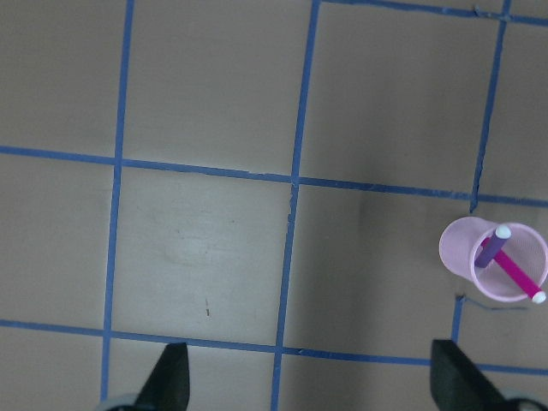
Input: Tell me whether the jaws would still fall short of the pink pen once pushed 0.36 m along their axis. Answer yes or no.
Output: No.
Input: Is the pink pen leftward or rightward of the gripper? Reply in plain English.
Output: Right, no doubt.
